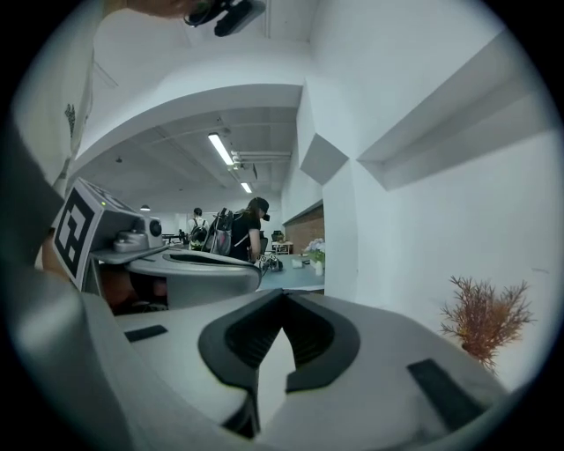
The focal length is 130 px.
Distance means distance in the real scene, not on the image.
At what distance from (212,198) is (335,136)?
432.6 centimetres

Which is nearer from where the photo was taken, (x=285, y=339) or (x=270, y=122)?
(x=285, y=339)

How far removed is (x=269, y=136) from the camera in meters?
2.370

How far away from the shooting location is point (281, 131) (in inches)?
87.72

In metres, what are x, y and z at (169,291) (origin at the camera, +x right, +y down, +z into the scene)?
(-0.075, 0.044, 0.066)

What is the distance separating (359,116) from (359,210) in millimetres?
424

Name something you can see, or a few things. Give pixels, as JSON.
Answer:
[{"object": "dried brown plant", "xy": [486, 319]}]

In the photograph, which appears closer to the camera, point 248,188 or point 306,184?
point 306,184

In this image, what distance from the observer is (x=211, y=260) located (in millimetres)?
121

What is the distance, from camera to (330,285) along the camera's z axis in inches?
31.34

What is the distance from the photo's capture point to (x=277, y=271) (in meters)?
1.260

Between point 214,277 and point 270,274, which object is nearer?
point 214,277

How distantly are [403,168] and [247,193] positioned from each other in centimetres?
419.5

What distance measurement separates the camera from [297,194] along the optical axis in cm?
215.2

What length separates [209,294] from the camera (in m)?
0.081

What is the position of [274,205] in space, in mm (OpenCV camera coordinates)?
(-331, -629, 4513)

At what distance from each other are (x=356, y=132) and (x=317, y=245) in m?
0.844

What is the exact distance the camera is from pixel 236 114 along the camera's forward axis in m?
1.746
